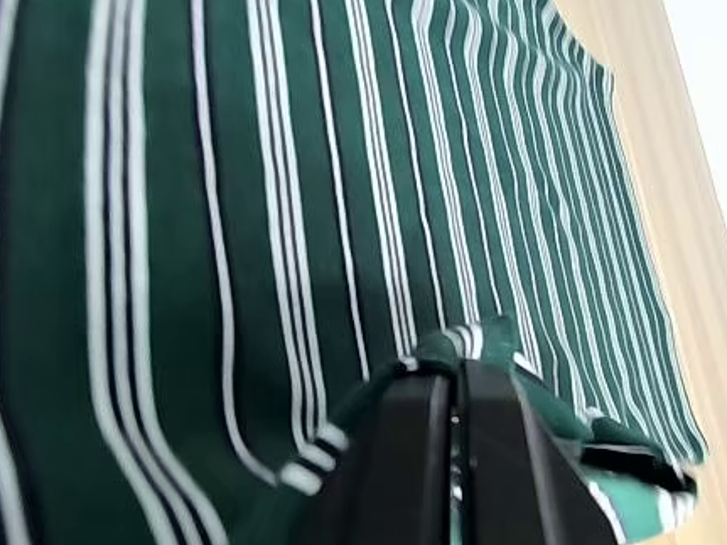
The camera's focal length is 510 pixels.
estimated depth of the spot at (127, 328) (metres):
0.12
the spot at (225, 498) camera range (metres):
0.12
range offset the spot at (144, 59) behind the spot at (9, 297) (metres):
0.04
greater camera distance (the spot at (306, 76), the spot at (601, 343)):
spot at (601, 343)
